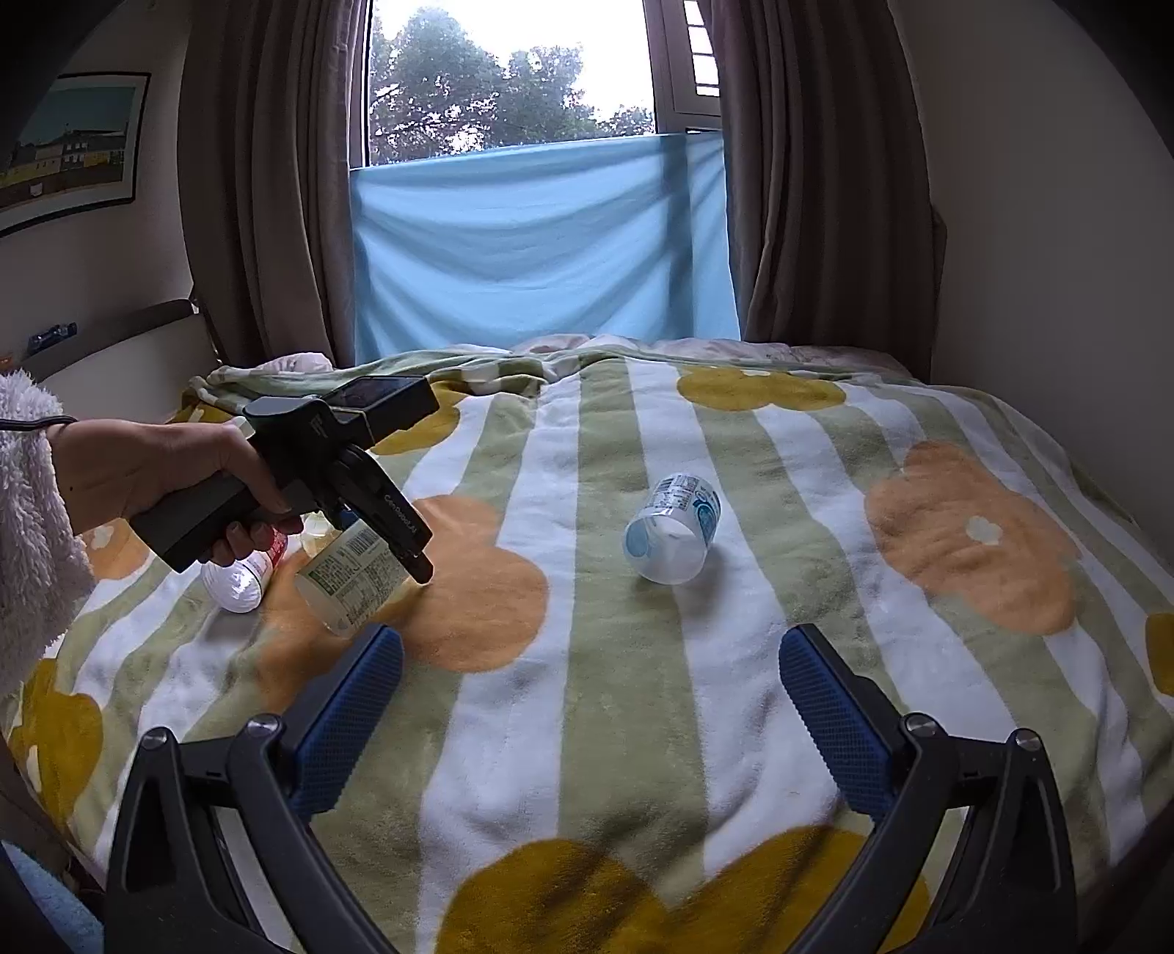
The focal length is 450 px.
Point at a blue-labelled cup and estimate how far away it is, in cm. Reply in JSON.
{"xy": [671, 528], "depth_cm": 30.4}
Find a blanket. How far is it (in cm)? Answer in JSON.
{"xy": [631, 660], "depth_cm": 26.0}
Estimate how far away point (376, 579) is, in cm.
29.3
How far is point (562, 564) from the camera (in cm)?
35.1
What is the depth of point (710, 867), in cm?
14.9
